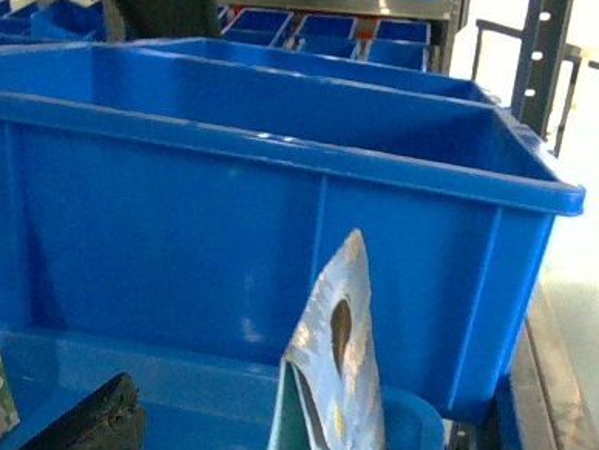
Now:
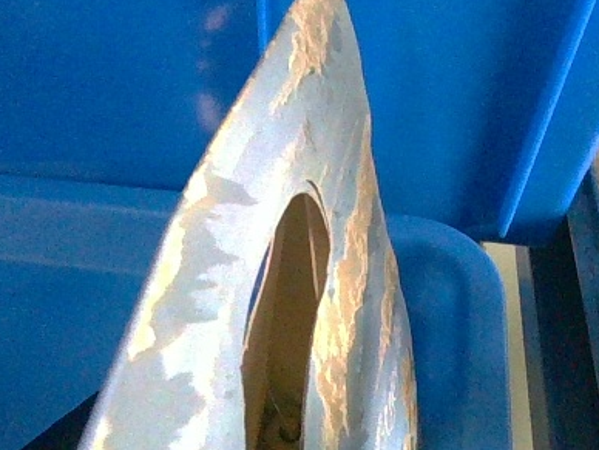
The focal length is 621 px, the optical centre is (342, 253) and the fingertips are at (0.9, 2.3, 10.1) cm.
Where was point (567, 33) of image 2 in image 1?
[475, 285]
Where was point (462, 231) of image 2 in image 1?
[422, 398]
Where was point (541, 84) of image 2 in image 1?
[463, 315]
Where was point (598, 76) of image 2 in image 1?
[496, 317]
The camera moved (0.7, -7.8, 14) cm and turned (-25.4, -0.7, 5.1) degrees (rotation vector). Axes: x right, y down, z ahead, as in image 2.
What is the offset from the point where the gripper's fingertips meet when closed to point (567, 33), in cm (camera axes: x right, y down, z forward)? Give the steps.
Match in image 1: (475, 285)
Lens distortion: small
Without the rotation = (475, 285) rotated by (25.4, 0.7, -5.1) degrees = (484, -18)
Shift in x = 484 - 567 = -83 px
Pixels from centre = 484 - 342 = 142 px
Depth = (focal length * move right - pixels from centre * move ahead) / shift = (621 * 0.7 - 142 * 14) / (-83) = (434.7 - 1988) / (-83) = -1553.3 / (-83) = 18.7 cm
Right of the camera = (x - centre x) * depth / focal length = (567 - 342) * 18.7 / 621 = 6.8 cm
Down from the camera = (y - centre y) * depth / focal length = (33 - 253) * 18.7 / 621 = -6.6 cm
Offset = (right, down, depth) - fingertips = (6.8, -6.6, 18.7) - (0.9, 2.3, 10.1) = (5.9, -8.9, 8.6) cm
Would the fingertips close on that exact spot? no
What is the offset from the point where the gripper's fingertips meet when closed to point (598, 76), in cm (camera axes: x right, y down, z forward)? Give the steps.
Match in image 1: (496, 317)
Lens distortion: small
Without the rotation = (496, 317) rotated by (25.4, 0.7, -5.1) degrees = (506, 17)
Shift in x = 506 - 598 = -92 px
Pixels from centre = 506 - 342 = 164 px
Depth = (focal length * move right - pixels from centre * move ahead) / shift = (621 * 0.7 - 164 * 14) / (-92) = (434.7 - 2296) / (-92) = -1861.3 / (-92) = 20.2 cm
Right of the camera = (x - centre x) * depth / focal length = (598 - 342) * 20.2 / 621 = 8.3 cm
Down from the camera = (y - centre y) * depth / focal length = (76 - 253) * 20.2 / 621 = -5.8 cm
Offset = (right, down, depth) - fingertips = (8.3, -5.8, 20.2) - (0.9, 2.3, 10.1) = (7.4, -8.1, 10.1) cm
Would the fingertips close on that exact spot? no
